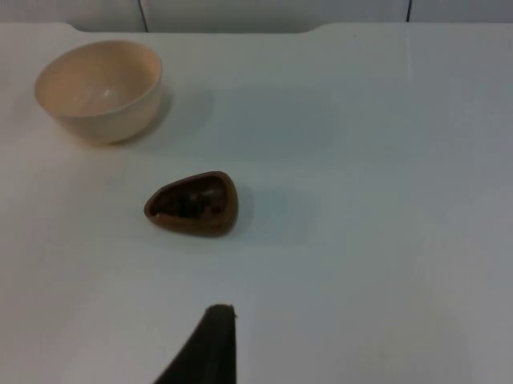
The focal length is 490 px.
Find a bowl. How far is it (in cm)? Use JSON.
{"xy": [100, 88], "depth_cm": 62.6}
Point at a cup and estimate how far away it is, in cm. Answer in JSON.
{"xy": [192, 204], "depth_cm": 49.8}
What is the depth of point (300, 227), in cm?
48.5
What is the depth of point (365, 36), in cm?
69.4
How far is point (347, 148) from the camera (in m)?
0.552
